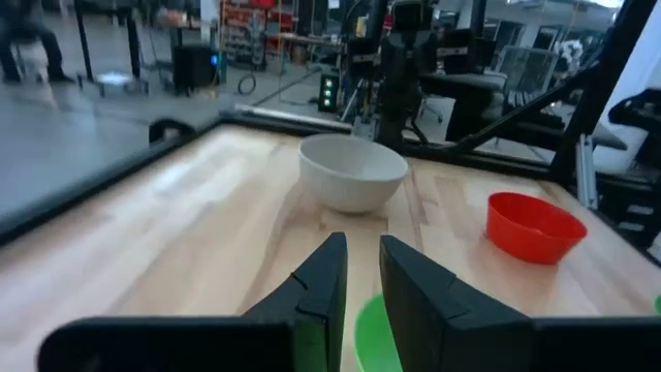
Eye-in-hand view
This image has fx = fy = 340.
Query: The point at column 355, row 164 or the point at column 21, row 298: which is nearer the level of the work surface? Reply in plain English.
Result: The point at column 21, row 298 is lower.
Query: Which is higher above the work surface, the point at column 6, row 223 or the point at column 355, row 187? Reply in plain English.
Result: The point at column 355, row 187 is higher.
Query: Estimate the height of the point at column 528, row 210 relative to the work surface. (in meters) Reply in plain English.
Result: Its height is 0.028 metres.
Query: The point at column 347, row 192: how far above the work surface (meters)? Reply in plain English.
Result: It's 0.050 metres up.
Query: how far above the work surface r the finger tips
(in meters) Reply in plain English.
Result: The drop is 0.166 metres.
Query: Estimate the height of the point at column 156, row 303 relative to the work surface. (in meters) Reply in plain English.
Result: It's 0.000 metres up.
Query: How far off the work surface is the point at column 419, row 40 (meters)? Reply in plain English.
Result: It's 0.224 metres up.
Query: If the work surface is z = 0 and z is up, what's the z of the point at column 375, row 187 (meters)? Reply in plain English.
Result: It's 0.062 metres up.
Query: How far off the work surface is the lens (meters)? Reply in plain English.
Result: The camera is at 0.230 metres.
